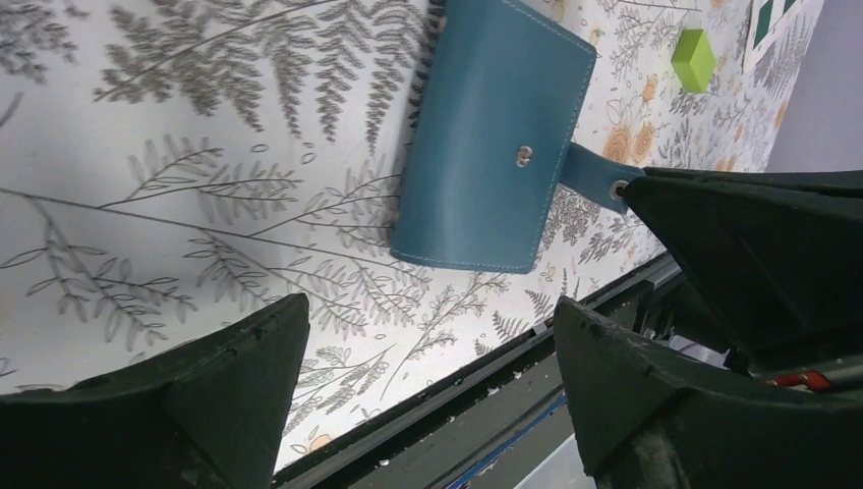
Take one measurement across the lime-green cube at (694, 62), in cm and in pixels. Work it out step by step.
Physical size ≈ 4.7 cm
Edges: (694, 30), (694, 92)
Size in pixels = 92 − 30 = 62 px
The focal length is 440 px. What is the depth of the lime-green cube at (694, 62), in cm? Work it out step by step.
Depth = focal length × physical size ÷ size in pixels = 440 × 4.7 ÷ 62 = 33.4 cm
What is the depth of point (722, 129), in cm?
43.7
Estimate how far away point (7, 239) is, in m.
0.102
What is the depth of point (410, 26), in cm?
15.7
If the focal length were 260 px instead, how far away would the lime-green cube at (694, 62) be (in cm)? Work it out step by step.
Depth = focal length × physical size ÷ size in pixels = 260 × 4.7 ÷ 62 = 19.7 cm
